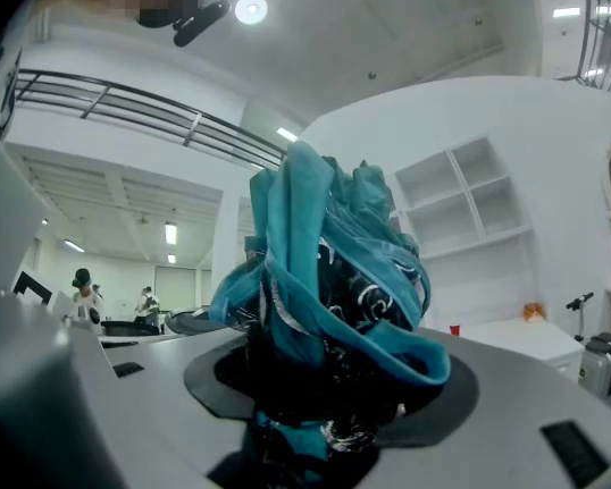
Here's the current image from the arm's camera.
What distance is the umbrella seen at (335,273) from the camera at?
Depth: 7.5 cm.
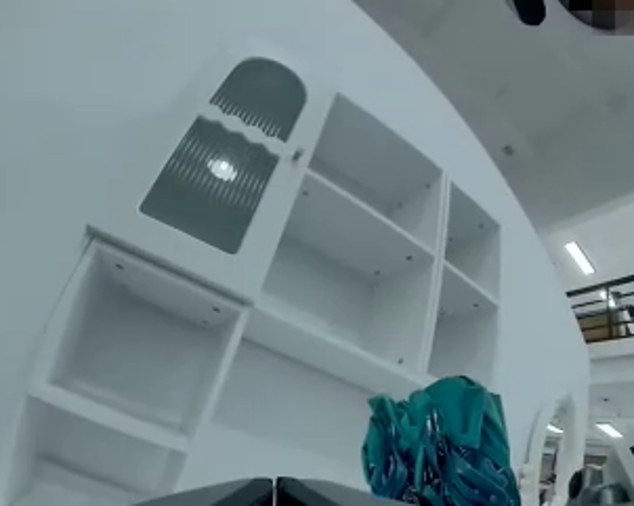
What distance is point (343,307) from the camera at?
Depth: 95.6 cm.
